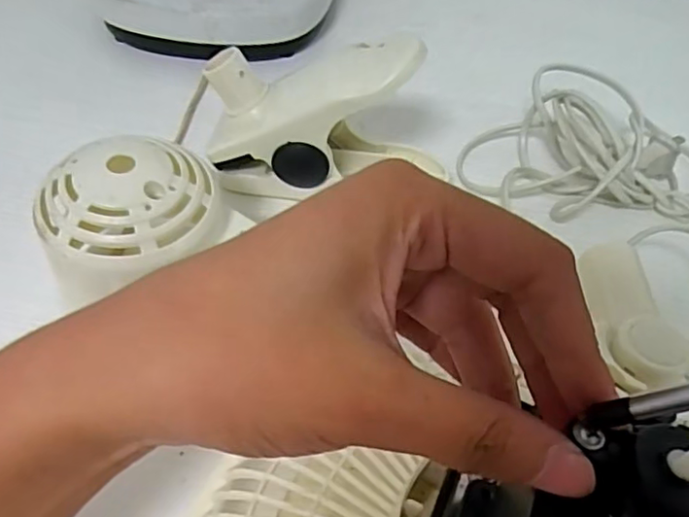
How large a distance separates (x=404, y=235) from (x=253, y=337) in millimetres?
39

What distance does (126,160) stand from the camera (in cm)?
26.5

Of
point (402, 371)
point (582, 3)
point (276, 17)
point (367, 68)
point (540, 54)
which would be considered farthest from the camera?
point (582, 3)

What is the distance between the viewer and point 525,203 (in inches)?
15.31

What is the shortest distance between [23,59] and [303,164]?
0.260m

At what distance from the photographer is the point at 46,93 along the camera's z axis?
0.431 metres

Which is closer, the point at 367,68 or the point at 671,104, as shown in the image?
the point at 367,68

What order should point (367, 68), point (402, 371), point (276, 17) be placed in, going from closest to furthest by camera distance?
point (402, 371) → point (367, 68) → point (276, 17)

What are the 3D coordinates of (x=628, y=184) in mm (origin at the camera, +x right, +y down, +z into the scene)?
(172, -45, 362)

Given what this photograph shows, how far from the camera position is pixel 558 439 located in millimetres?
132

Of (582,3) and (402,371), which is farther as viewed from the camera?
(582,3)

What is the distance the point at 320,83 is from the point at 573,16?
33.1 centimetres

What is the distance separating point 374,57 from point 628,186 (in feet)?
0.574

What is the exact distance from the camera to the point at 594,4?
0.553 meters

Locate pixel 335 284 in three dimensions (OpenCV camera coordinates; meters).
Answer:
(-0.002, 0.005, 0.125)

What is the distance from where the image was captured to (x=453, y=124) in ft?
1.412

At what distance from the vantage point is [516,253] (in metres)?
0.132

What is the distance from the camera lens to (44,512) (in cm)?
14.1

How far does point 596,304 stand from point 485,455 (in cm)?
16.4

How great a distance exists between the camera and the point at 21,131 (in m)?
0.410

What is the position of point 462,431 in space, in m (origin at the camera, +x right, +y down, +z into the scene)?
(0.025, 0.037, 0.128)

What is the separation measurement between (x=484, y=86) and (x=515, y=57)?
0.052 meters

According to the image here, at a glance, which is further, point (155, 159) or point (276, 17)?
point (276, 17)
